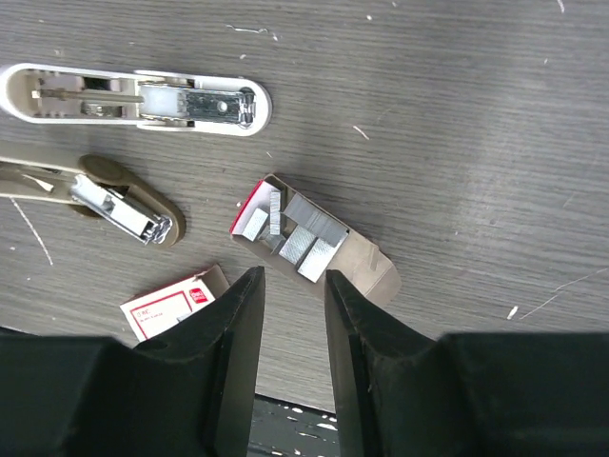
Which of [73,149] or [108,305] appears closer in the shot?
[73,149]

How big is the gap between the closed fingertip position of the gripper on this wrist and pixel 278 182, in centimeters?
6.3

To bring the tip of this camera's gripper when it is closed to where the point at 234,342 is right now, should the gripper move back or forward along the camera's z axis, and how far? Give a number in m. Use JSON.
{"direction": "back", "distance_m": 0.071}

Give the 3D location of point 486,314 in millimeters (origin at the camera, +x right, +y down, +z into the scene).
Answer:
(101, 44, 200)

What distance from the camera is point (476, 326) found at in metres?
0.203

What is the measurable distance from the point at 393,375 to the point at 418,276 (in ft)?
0.540

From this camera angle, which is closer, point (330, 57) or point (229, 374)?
point (229, 374)

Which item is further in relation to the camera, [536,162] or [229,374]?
[536,162]

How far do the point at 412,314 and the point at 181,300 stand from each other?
0.133 meters

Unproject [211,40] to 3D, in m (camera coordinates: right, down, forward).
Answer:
(-0.044, -0.096, 0.186)

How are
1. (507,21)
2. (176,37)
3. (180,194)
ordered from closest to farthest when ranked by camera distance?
1. (507,21)
2. (176,37)
3. (180,194)

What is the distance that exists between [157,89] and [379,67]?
0.106 metres

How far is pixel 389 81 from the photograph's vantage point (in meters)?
0.175

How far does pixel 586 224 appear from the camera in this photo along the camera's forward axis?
0.177 metres

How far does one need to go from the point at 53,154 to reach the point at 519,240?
24.0cm

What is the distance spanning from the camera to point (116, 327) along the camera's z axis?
0.838 ft

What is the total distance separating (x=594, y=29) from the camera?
0.505 feet

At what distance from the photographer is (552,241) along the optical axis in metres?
0.182

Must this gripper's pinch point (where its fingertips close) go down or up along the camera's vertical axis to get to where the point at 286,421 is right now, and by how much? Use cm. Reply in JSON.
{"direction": "down", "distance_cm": 10.9}

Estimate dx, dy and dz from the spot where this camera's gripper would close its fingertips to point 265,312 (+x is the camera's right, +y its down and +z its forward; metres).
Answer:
(-0.018, 0.031, 0.079)

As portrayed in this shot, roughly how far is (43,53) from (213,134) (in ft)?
0.352

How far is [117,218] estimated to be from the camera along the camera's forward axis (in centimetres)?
20.5

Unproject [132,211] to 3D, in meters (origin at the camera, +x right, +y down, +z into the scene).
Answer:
(-0.091, -0.011, 0.203)

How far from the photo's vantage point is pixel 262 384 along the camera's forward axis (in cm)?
24.5

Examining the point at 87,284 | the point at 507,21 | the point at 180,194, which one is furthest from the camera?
the point at 87,284

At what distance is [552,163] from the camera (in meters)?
0.172

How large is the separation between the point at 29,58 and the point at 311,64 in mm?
162
